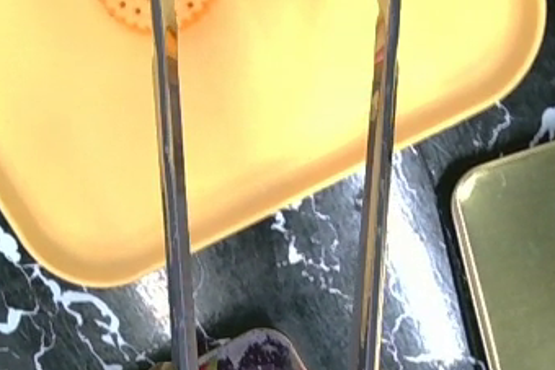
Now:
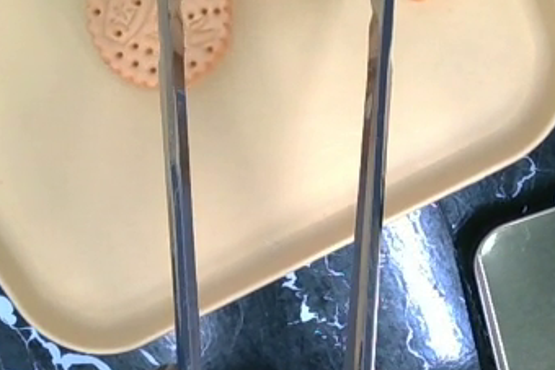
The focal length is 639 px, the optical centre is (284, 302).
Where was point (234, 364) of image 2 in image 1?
[225, 304]
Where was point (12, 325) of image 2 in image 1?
[16, 262]
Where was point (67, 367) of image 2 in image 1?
[67, 305]
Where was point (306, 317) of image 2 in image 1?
[293, 258]
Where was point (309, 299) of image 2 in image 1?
[297, 241]
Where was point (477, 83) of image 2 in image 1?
[454, 34]
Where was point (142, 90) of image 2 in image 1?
[144, 34]
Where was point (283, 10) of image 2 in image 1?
out of view
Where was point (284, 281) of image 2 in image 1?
[273, 222]
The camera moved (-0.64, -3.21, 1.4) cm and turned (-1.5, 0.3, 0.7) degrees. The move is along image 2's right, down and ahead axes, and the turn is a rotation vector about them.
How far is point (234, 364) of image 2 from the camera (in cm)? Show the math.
Match in image 1: (225, 304)
Lens distortion: small
With the camera's turn undone = (225, 304) rotated by (1.5, -0.3, -0.7) degrees = (222, 288)
Shift in y = 288 - 364 = -76 px
Pixels from centre = 288 - 302 = -14 px
Depth = (focal length · move down - pixels from centre · move ahead) / shift = (639 · (-3.21) - (-14) · 1.4) / (-76) = (-2051.19 - (-19.6)) / (-76) = -2031.59 / (-76) = 26.7 cm
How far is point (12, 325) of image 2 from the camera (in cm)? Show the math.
Match in image 1: (16, 262)
Lens distortion: small
With the camera's turn undone = (16, 262) rotated by (1.5, -0.3, -0.7) degrees = (11, 248)
Shift in y = 248 - 325 = -77 px
Pixels from centre = 248 - 302 = -54 px
Depth = (focal length · move down - pixels from centre · move ahead) / shift = (639 · (-3.21) - (-54) · 1.4) / (-77) = (-2051.19 - (-75.6)) / (-77) = -1975.59 / (-77) = 25.7 cm
